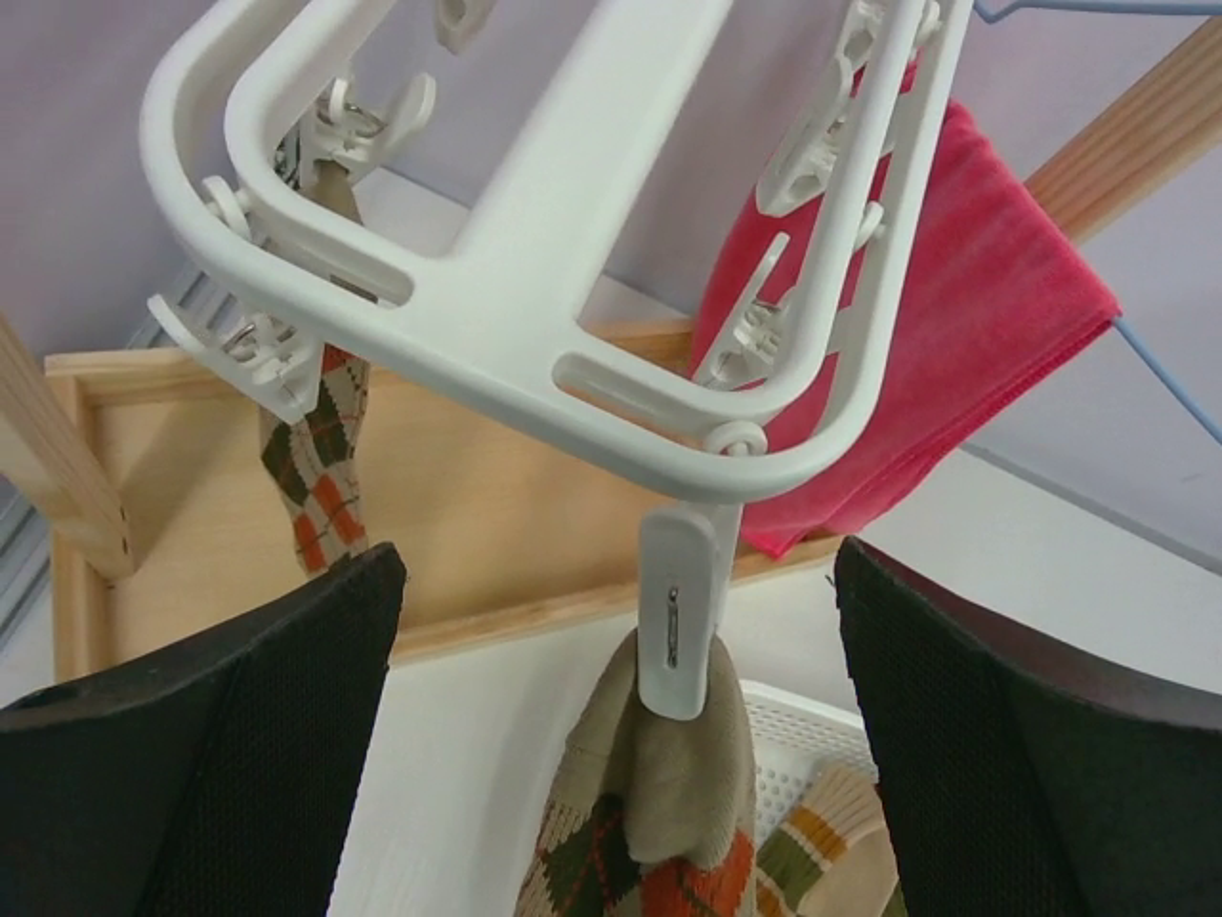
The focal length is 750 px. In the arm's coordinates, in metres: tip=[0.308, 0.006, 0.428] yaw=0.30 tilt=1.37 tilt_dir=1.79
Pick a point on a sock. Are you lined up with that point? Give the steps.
Sock: at (652, 801)
Going straight down, the gripper lands at: (613, 554)
Offset right in the image ≈ 0.023 m
Offset up in the image ≈ -0.043 m
Image right, in the arm's axes = (cos(yaw), sin(yaw)) = (cos(0.30), sin(0.30)) = (0.955, 0.296)
Image up, in the arm's axes = (-sin(yaw), cos(yaw)) = (-0.296, 0.955)
Move = offset right × image right + offset up × image up = 0.023 × (0.955, 0.296) + (-0.043) × (-0.296, 0.955) = (0.035, -0.034) m
New position = tip + move = (0.308, 0.006) + (0.035, -0.034) = (0.343, -0.028) m
Length of the move = √(0.035² + (-0.034)²) = 0.049 m
Lined up (within 0.02 m)? 0.049 ≥ 0.02, so no
